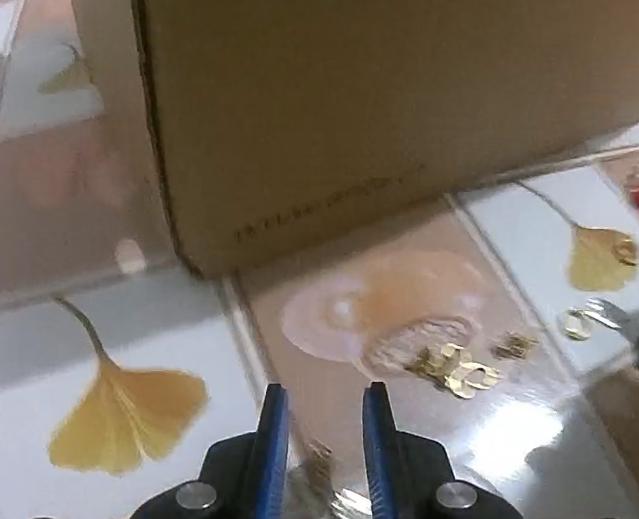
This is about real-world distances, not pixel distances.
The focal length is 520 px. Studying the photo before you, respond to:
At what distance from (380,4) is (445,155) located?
8.1 cm

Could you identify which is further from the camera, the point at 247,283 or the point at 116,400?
the point at 247,283

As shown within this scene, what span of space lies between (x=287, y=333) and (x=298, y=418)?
0.098 ft

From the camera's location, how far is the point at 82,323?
16.1 cm

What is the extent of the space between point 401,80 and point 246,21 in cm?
5.6

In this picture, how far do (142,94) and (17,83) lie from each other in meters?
0.19

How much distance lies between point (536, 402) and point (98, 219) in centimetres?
17.5

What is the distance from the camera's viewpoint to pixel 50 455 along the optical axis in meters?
0.13

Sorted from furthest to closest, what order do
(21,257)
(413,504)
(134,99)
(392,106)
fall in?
(21,257) > (392,106) > (134,99) > (413,504)

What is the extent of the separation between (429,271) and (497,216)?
0.149ft

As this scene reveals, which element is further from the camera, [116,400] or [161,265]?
[161,265]

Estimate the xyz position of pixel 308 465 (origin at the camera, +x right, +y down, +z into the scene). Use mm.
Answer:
(-3, 59, 140)

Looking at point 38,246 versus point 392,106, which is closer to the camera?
point 392,106

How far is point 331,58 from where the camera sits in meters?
0.12

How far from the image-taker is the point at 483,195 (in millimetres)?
213

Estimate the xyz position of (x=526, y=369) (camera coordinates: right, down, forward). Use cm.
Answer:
(7.1, 3.8, 16.4)

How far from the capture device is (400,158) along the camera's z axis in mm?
174

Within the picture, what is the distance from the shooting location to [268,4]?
0.10 metres

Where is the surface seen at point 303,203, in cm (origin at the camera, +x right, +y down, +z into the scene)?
(-0.5, -1.8, 16.7)

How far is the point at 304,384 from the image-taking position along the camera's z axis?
0.512ft

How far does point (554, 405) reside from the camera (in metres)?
0.16

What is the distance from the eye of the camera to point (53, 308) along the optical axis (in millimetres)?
163

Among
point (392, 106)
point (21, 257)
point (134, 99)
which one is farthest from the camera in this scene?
point (21, 257)
